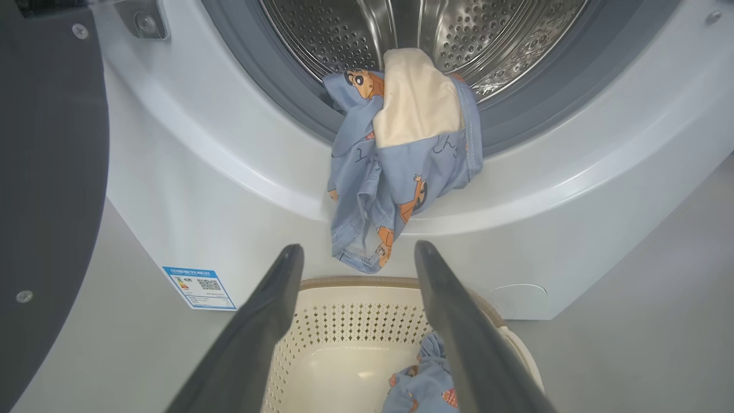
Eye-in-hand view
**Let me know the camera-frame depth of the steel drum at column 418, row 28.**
Roughly 459 millimeters

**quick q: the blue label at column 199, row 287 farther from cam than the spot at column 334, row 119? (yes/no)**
Yes

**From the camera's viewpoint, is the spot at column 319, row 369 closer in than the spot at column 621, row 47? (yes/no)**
No

